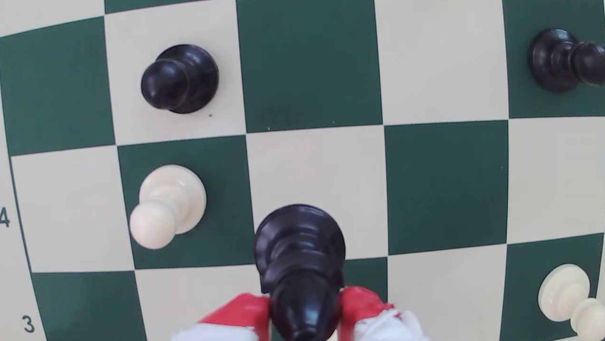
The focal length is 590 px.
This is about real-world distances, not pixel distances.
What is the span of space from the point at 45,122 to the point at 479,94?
0.410ft

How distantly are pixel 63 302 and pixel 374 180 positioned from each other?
0.103 meters

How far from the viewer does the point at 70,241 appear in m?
0.165

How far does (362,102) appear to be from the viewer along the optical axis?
157 millimetres

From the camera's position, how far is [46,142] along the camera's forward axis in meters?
0.158

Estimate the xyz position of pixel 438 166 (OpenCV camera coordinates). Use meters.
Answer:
(0.038, -0.001, 0.161)

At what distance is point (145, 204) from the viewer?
0.136 metres

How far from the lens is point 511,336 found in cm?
17.2

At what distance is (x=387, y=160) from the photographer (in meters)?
0.160

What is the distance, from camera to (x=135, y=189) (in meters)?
0.161

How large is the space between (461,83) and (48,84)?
0.118 m

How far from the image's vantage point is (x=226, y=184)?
0.529ft

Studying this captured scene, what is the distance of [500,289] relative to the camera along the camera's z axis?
6.65 inches

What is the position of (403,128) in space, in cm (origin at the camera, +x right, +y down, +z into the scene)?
(2.8, -1.2, 15.9)

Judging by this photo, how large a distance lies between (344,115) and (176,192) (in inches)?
1.95

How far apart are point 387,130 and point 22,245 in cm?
11.6

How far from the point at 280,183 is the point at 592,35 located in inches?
4.16

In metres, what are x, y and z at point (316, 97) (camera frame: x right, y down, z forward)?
(0.004, -0.020, 0.157)
